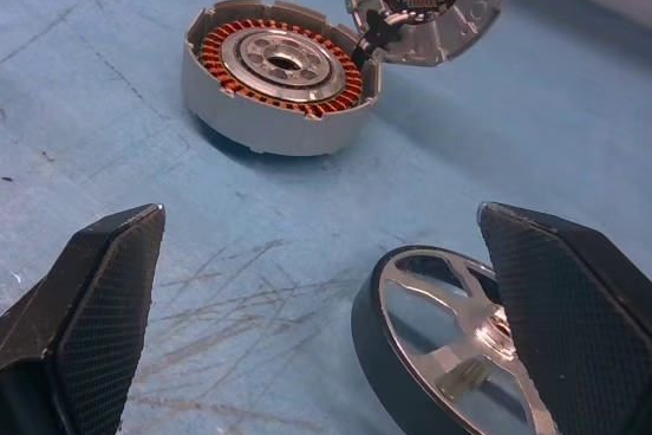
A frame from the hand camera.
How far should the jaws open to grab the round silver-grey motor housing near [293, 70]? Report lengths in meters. 0.094 m.
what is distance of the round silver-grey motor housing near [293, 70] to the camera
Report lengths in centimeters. 22.4 cm.
